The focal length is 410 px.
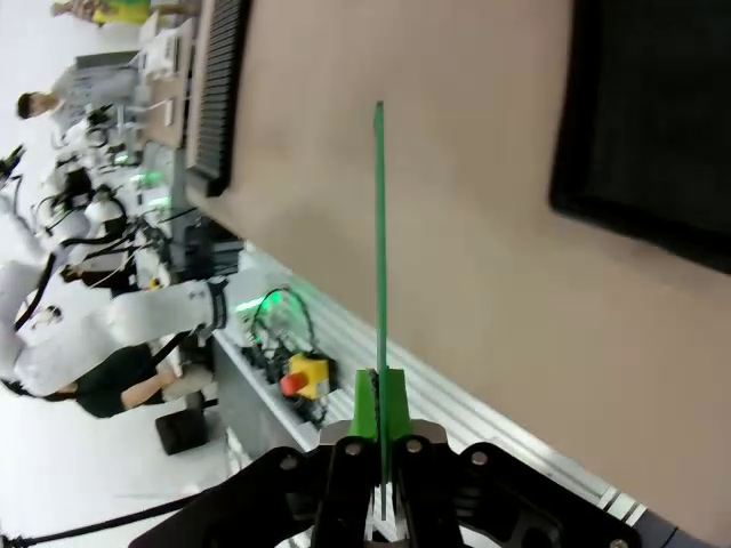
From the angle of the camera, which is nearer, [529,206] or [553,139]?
[553,139]

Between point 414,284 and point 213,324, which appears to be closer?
point 414,284

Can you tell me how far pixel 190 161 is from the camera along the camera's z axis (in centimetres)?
92.5

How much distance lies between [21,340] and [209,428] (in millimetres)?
2748

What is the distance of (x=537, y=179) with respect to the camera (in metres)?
0.285

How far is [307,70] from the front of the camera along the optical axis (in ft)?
1.620

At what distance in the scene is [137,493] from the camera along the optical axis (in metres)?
2.386

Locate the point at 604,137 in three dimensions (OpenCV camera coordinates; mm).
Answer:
(153, -94, 224)

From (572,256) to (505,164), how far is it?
3.54 inches

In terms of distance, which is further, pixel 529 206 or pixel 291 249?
pixel 291 249

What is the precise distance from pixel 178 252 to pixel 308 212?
5.247 ft

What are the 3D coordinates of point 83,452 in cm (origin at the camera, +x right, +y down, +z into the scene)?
(-226.1, 135.9, 252.9)

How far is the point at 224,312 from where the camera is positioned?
3.042 ft

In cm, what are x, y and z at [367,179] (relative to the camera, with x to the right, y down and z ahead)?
(0.0, -11.1, 43.7)

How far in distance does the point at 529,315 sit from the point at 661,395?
4.85 inches

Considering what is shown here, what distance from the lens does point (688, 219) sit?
188 millimetres

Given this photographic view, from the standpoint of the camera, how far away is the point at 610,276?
25.0 cm

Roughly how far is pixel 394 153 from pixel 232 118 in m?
0.431

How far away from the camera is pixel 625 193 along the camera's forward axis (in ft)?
0.721

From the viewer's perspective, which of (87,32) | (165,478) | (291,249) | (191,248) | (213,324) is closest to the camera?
(291,249)

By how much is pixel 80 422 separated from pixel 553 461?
3.696m

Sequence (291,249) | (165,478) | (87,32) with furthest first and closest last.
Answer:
(87,32) → (165,478) → (291,249)

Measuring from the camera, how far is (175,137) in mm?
1642
